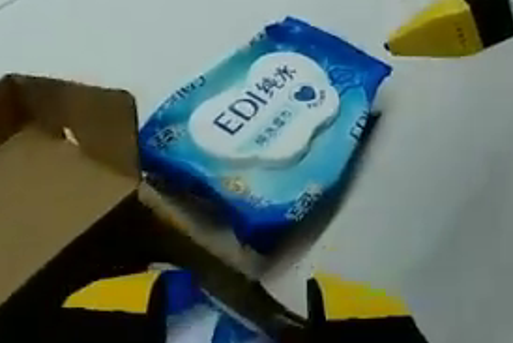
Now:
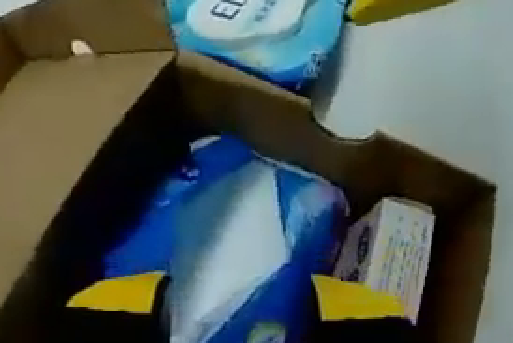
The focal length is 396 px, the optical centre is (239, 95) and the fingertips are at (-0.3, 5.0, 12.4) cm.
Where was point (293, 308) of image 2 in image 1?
out of view
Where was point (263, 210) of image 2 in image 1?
out of view
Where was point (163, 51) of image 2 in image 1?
[130, 178]
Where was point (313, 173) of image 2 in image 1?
[259, 328]
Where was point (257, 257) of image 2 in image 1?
out of view
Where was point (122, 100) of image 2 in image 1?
[90, 211]
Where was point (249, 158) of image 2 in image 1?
[197, 299]
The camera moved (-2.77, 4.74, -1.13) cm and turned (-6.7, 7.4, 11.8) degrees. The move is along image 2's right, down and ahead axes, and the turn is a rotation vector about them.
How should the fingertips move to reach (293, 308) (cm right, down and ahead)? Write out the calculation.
Same point in image 1: out of view, so can't triangulate
Estimated depth: about 13.6 cm
Right of the camera: about 2.1 cm
Down from the camera: about 8.2 cm
From the fingertips = (right, down, depth) - fingertips = (2.1, 8.2, 13.6) - (-0.3, 5.0, 12.4) = (2.4, 3.2, 1.2) cm
If I closed now, would that point be between the fingertips? no
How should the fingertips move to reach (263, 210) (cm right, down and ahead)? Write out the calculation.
Same point in image 1: out of view, so can't triangulate
Estimated depth: about 15.9 cm
Right of the camera: about 1.0 cm
Down from the camera: about 4.8 cm
From the fingertips = (right, down, depth) - fingertips = (1.0, 4.8, 15.9) - (-0.3, 5.0, 12.4) = (1.3, -0.2, 3.5) cm
If I closed now, would that point be between the fingertips? no
